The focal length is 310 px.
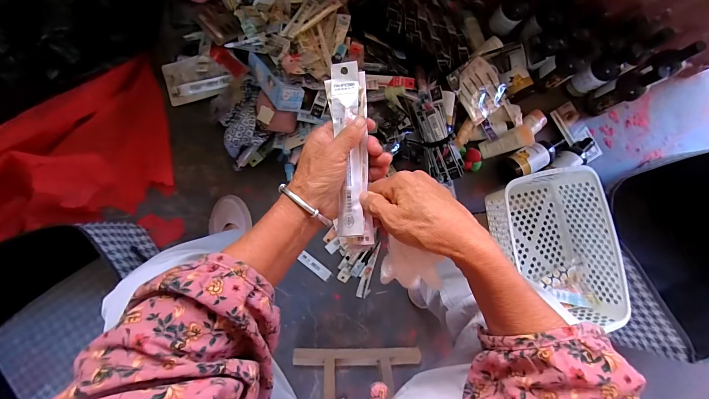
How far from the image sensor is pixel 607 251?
58.2 centimetres

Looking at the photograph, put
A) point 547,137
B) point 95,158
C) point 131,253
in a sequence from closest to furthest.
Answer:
point 131,253 → point 95,158 → point 547,137

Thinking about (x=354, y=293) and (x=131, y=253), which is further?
(x=354, y=293)

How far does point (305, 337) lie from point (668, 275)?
2.977 ft

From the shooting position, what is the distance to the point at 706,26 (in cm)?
69.0

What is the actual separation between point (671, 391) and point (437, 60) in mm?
1073

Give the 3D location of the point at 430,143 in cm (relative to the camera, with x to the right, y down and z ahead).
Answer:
(17.3, -12.8, 70.5)

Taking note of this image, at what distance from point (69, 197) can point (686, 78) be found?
5.135ft

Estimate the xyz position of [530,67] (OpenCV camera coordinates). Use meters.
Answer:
(0.425, -0.319, 0.750)

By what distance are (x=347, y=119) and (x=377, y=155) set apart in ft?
0.16

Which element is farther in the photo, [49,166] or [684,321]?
[684,321]

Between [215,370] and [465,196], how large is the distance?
2.310 feet

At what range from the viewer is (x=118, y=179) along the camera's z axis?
70.8 cm

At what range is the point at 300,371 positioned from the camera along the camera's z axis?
2.389 feet

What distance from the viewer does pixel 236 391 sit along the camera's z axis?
0.23 metres

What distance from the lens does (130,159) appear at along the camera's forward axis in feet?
2.39

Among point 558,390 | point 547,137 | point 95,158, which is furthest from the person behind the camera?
point 547,137

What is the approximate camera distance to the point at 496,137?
2.484ft

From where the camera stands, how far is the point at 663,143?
834 millimetres

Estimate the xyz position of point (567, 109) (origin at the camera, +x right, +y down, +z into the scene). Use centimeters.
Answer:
(55.5, -23.5, 80.8)

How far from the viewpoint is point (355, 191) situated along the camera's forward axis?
1.032 feet

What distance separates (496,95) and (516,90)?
0.06 metres

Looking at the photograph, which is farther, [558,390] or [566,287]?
[566,287]
